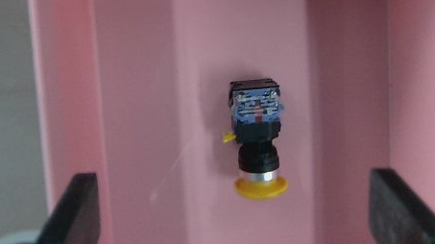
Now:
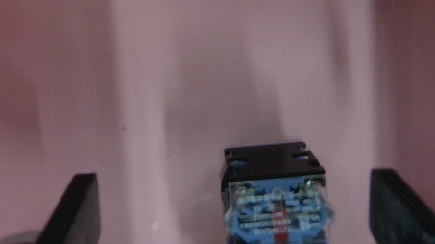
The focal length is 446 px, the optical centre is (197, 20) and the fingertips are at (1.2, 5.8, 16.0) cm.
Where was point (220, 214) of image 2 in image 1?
[228, 113]
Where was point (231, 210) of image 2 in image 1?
[234, 105]
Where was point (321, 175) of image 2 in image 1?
[277, 88]
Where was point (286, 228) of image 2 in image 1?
[261, 113]
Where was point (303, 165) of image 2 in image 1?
[270, 84]
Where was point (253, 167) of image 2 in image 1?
[245, 85]
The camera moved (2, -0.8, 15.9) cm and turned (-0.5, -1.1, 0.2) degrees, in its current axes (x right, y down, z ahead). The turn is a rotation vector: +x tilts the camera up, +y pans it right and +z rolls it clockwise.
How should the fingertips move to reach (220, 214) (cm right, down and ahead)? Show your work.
Match in image 1: (228, 113)
Lens distortion: small
With the camera's turn undone = (228, 113) rotated by (0.5, 1.1, -0.2) degrees = (237, 109)
Disparity in y = 109 - 214 = -105 px
Pixels from centre = 109 - 20 = 89 px
Depth = (focal length * move down - pixels from centre * move ahead) / disparity = (446 * (-0.8) - 89 * 15.9) / (-105) = (-356.8 - 1415.1) / (-105) = -1771.9 / (-105) = 16.9 cm
Right of the camera = (x - centre x) * depth / focal length = (220 - 197) * 16.9 / 446 = 0.9 cm
Down from the camera = (y - centre y) * depth / focal length = (214 - 20) * 16.9 / 446 = 7.4 cm
From the fingertips = (right, down, depth) - fingertips = (0.9, 7.4, 16.9) - (1.2, 5.8, 16.0) = (-0.3, 1.6, 0.9) cm
Between the fingers? maybe
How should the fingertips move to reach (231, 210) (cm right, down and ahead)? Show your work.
Match in image 1: (234, 105)
Lens distortion: small
With the camera's turn undone = (234, 105) rotated by (0.5, 1.1, -0.2) degrees = (243, 101)
Disparity in y = 101 - 210 = -109 px
Pixels from centre = 101 - 20 = 81 px
Depth = (focal length * move down - pixels from centre * move ahead) / disparity = (446 * (-0.8) - 81 * 15.9) / (-109) = (-356.8 - 1287.9) / (-109) = -1644.7 / (-109) = 15.1 cm
Right of the camera = (x - centre x) * depth / focal length = (231 - 197) * 15.1 / 446 = 1.2 cm
Down from the camera = (y - centre y) * depth / focal length = (210 - 20) * 15.1 / 446 = 6.4 cm
From the fingertips = (right, down, depth) - fingertips = (1.2, 6.4, 15.1) - (1.2, 5.8, 16.0) = (0.0, 0.6, -0.9) cm
Between the fingers? yes
